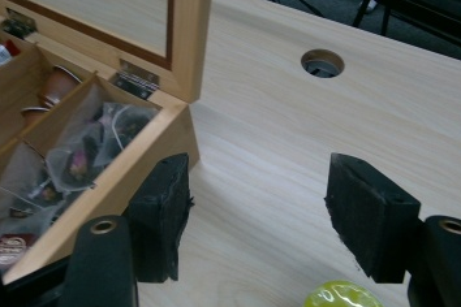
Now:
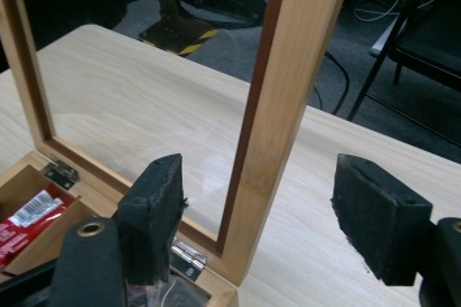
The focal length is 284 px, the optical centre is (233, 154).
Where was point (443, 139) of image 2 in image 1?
hidden
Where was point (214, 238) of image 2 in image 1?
[162, 54]
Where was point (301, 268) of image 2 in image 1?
[262, 129]
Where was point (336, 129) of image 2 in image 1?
[306, 22]
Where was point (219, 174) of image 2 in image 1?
out of view
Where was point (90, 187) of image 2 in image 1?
[49, 38]
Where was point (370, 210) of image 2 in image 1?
on the gripper
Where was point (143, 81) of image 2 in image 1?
out of view
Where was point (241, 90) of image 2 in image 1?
out of view
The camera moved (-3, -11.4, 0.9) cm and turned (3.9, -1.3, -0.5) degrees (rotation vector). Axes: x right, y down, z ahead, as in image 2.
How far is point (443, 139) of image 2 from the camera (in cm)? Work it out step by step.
In image 1: hidden, so can't triangulate
Depth ≈ 114.3 cm
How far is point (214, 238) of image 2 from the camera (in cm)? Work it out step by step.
In image 1: (162, 54)
Lens distortion: small
Without the rotation = (162, 54) rotated by (-3.9, 1.3, 0.5) degrees = (171, 75)
Shift in y = 75 - 238 = -163 px
Pixels from centre = 75 - 154 = -79 px
Depth = (focal length * move down - pixels from centre * move ahead) / shift = (284 * (-11.4) - (-79) * 0.9) / (-163) = (-3237.6 - (-71.1)) / (-163) = -3166.5 / (-163) = 19.4 cm
